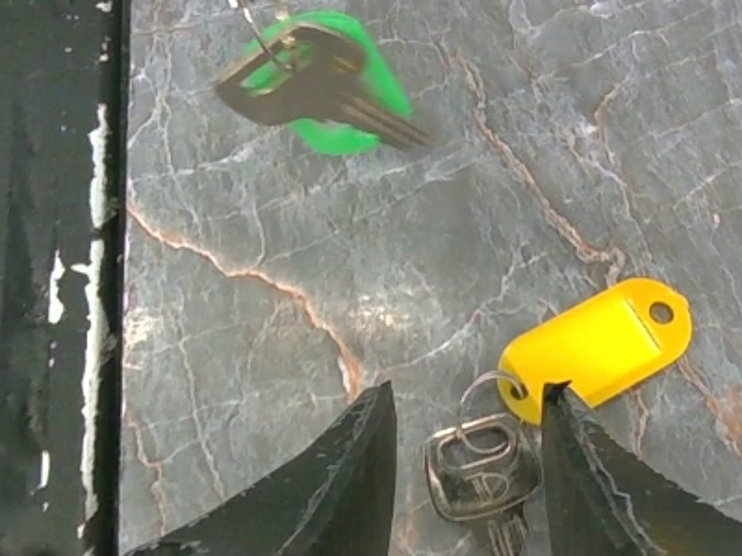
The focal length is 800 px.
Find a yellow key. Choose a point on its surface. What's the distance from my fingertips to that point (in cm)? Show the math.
Where the fingertips would meet: pixel (468, 402), depth: about 15.0 cm
Yellow key: pixel (598, 347), depth: about 17.9 cm
Forward = object depth - fingertip depth = 17.9 - 15.0 = 2.9 cm
Right of the fingertips: about 2.9 cm
Down from the fingertips: about -0.9 cm
Distance = sqrt(forward^2 + right^2 + down^2) = sqrt(2.9^2 + 2.9^2 + (-0.9)^2) = 4.2 cm
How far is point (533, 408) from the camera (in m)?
0.176
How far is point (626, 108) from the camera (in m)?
0.203
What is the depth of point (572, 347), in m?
0.179
